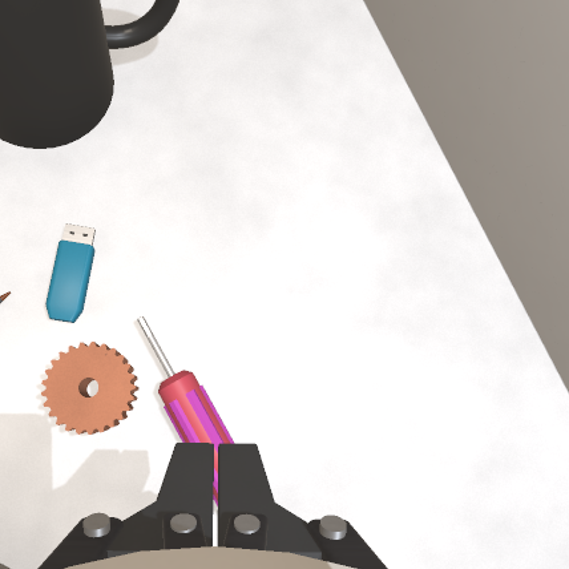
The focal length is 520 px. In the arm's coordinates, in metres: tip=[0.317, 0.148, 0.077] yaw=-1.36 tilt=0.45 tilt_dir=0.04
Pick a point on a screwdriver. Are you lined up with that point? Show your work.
Screwdriver: at (189, 406)
Spot straight below the gripper: (196, 434)
Error right in the picture ~ -0.004 m
Error up in the picture ~ 0.012 m
Picture right, in the arm's axes = (cos(yaw), sin(yaw)) = (cos(-1.36), sin(-1.36)) = (0.209, -0.978)
Picture up, in the arm's axes = (-sin(yaw), cos(yaw)) = (0.978, 0.209)
Move = error right * picture right + error up * picture up = -0.004 * (0.209, -0.978) + 0.012 * (0.978, 0.209) = (0.011, 0.006) m
Goal = tip + move = (0.317, 0.148) + (0.011, 0.006) = (0.328, 0.154) m
Distance to move = sqrt(0.011**2 + 0.006**2) = 0.013 m
Lined up (within 0.02 m)? 0.013 < 0.02, so yes
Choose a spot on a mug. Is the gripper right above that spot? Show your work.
Mug: at (29, 56)
Spot straight below the gripper: (196, 434)
Error right in the picture ~ -0.068 m
Error up in the picture ~ 0.141 m
Picture right, in the arm's axes = (cos(yaw), sin(yaw)) = (cos(-1.36), sin(-1.36)) = (0.209, -0.978)
Picture up, in the arm's axes = (-sin(yaw), cos(yaw)) = (0.978, 0.209)
Move = error right * picture right + error up * picture up = -0.068 * (0.209, -0.978) + 0.141 * (0.978, 0.209) = (0.124, 0.096) m
Goal = tip + move = (0.317, 0.148) + (0.124, 0.096) = (0.441, 0.244) m
Distance to move = sqrt(0.124**2 + 0.096**2) = 0.157 m
Lined up (within 0.02 m)? 0.157 >= 0.02, so no
